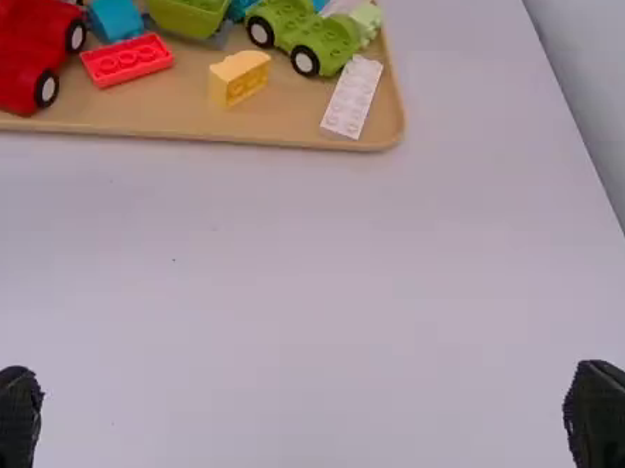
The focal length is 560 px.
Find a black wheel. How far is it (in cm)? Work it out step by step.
Pixel: (260, 31)
Edge pixels: (249, 20), (272, 44)
Span in pixels = √((272 - 249)² + (44 - 20)²) = 33 px
Real span ≈ 3.0 cm
Depth = focal length · real span / span in pixels = 560 · 3.0 / 33 = 50.9 cm
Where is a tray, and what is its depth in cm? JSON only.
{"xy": [165, 105], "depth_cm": 42.6}
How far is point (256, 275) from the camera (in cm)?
35.9
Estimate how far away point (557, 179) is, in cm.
46.3
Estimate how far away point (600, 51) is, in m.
0.525
